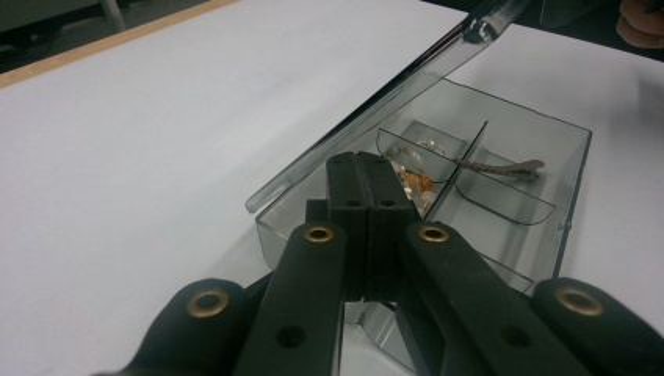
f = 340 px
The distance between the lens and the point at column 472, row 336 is 5 centimeters.
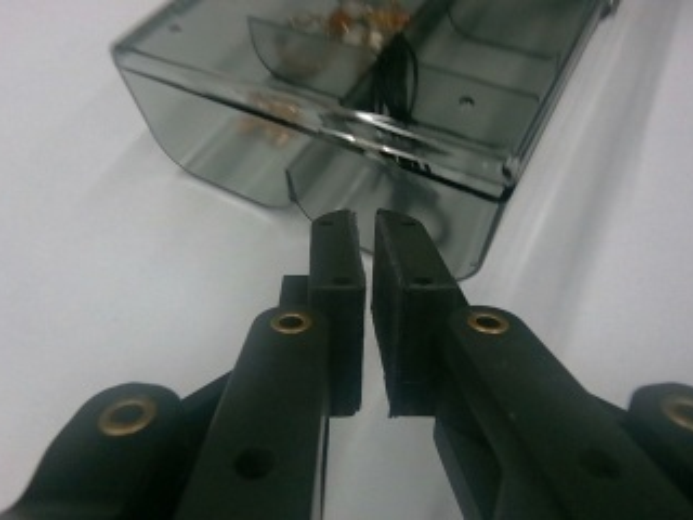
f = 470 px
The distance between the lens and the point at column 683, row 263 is 14 centimeters.
